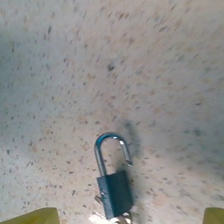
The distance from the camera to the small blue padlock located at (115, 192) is 14.3 cm.
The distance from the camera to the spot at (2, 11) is 22.9 cm.
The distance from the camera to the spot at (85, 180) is 17.5 cm.
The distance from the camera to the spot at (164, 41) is 15.5 cm.
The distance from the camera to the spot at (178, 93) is 14.8 cm.
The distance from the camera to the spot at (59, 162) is 18.7 cm.
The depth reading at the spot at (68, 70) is 18.9 cm.
